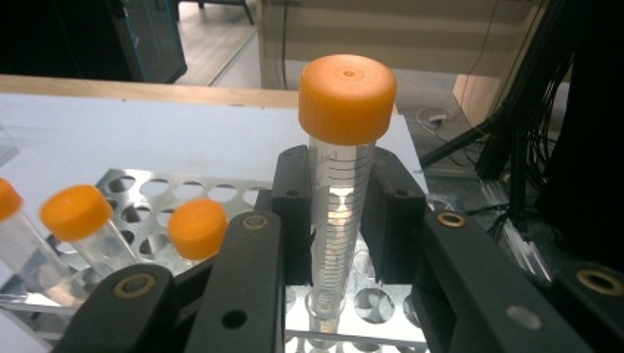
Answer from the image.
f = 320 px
Looking through the camera, the metal rack at (183, 193) is about 21cm away.
Taking depth into account, the metal rack at (183, 193) and the spot at (426, 125) are 175cm apart.
The camera sees the spot at (193, 97) at a depth of 51cm.
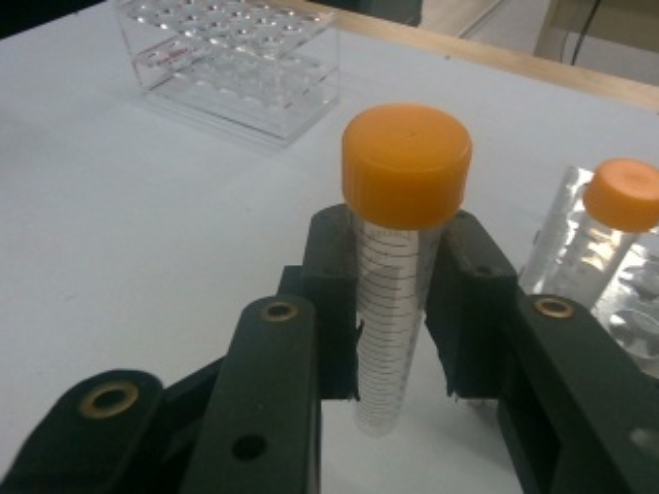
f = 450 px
Looking through the camera, the tube at (390, 278) is about 8cm away.
Taking depth into account, the spot at (231, 293) and the tube at (390, 278) are 18cm apart.
The camera sees the spot at (13, 219) at a depth of 29cm.
